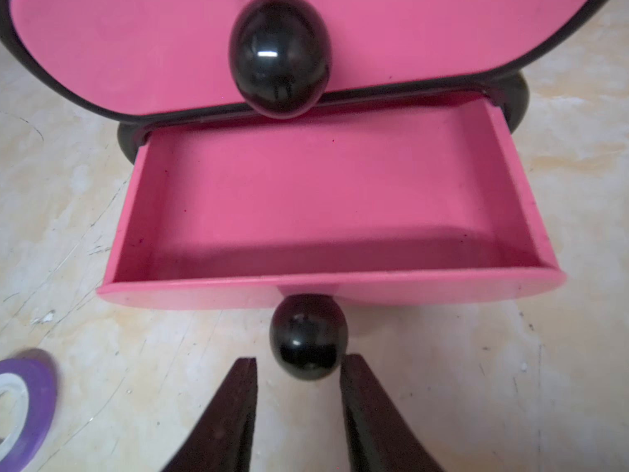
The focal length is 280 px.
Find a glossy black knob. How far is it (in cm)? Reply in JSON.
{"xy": [280, 44], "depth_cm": 7.8}
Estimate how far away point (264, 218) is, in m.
0.152
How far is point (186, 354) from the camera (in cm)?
14.9
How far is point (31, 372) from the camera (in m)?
0.152
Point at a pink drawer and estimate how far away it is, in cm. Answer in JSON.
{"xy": [376, 205], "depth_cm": 14.6}
